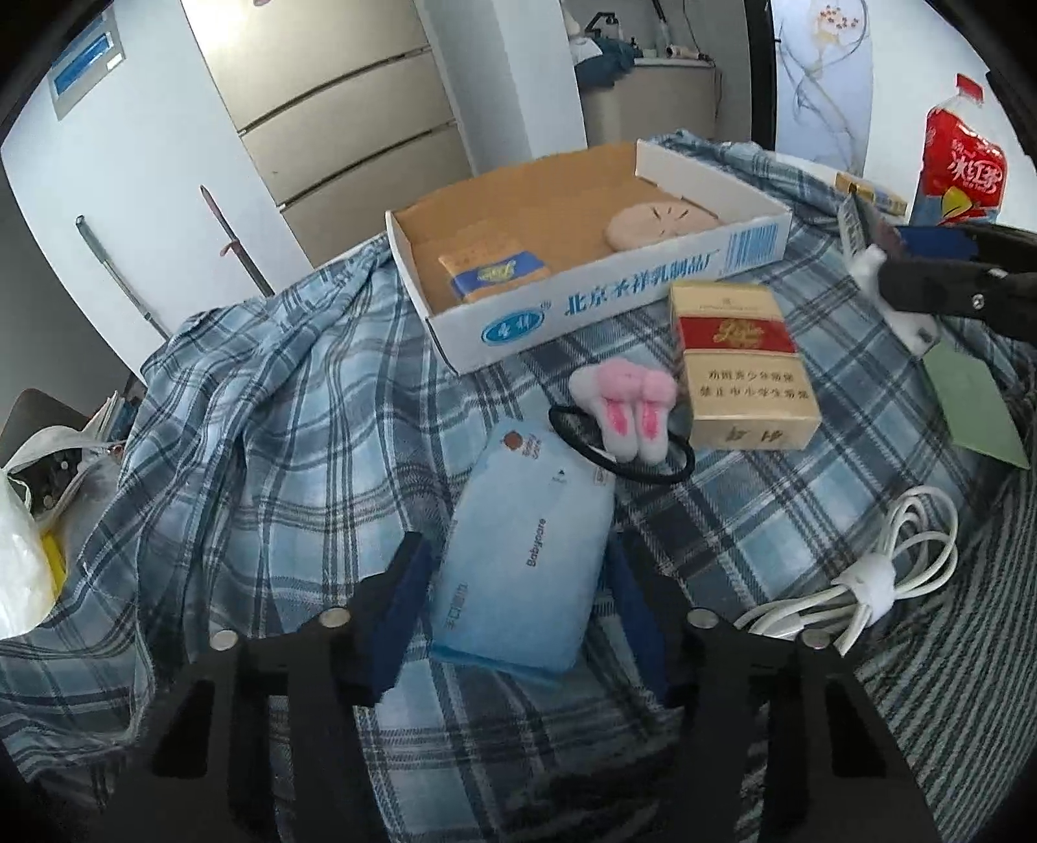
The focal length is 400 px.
Operator: After a pan to centre the plaid cloth at pixel 304,428 that goes twice as far as needed, on which side of centre does the plaid cloth at pixel 304,428 end up, left or right?
Robot: Right
Operator: Would cropping away the right half of the photo leave the cardboard box at pixel 743,376 in it?
Robot: No
Operator: To slide the cardboard box at pixel 743,376 away from the centre of the photo, which side of it should you push on, right or left?
Robot: Left
